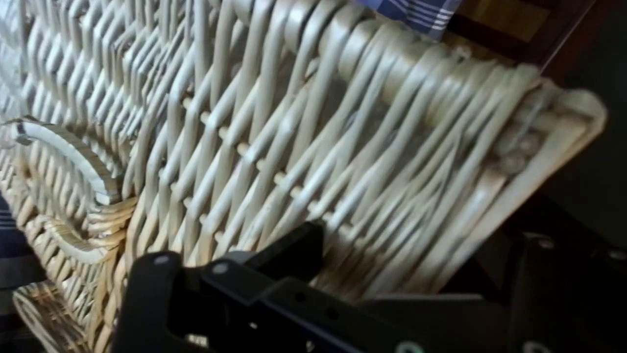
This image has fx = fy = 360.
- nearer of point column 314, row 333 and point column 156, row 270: Point column 314, row 333
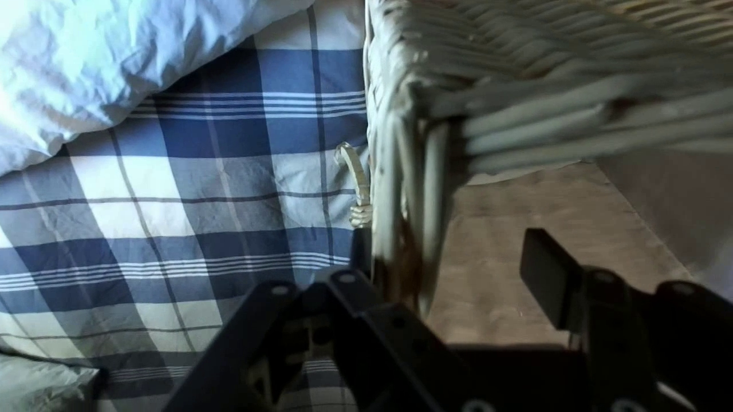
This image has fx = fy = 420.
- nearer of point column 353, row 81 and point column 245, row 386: Point column 245, row 386
